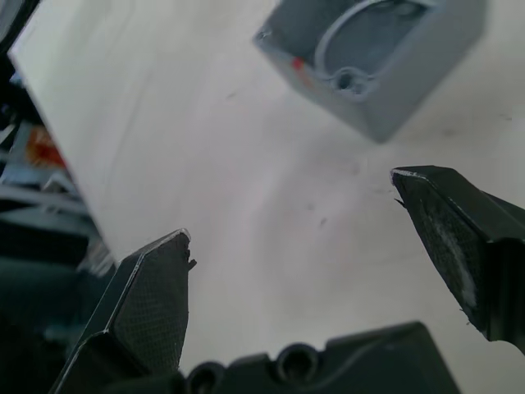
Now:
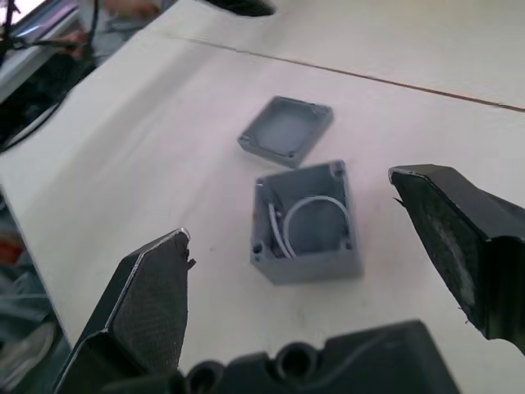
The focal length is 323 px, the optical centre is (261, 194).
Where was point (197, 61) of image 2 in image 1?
out of view
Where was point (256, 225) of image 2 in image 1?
moved
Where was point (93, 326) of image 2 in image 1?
on the gripper
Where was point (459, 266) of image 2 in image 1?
on the gripper
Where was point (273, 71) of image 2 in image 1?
out of view
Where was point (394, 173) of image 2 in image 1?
on the gripper
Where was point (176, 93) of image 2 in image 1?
out of view
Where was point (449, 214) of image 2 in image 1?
on the gripper
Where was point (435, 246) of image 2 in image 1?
on the gripper
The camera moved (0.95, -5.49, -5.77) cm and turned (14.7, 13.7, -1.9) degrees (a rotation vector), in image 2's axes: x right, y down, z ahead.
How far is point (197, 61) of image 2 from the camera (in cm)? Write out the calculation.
Match in image 1: out of view, so can't triangulate
Depth ≈ 45.3 cm
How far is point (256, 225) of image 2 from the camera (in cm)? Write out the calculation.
Match in image 1: it moved, so can't triangulate
Depth ≈ 21.8 cm
